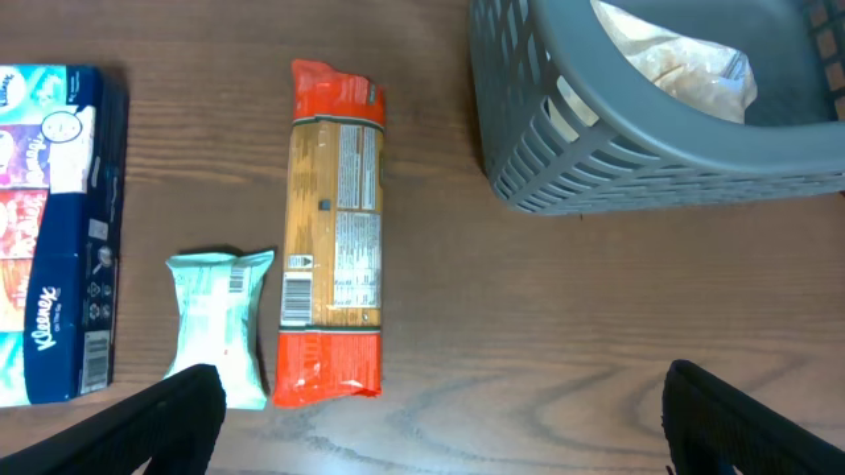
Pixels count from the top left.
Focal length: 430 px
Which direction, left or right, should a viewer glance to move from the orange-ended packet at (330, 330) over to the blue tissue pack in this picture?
Left.

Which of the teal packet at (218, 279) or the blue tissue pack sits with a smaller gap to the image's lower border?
The teal packet.

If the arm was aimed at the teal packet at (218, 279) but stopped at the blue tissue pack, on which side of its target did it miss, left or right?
Left.

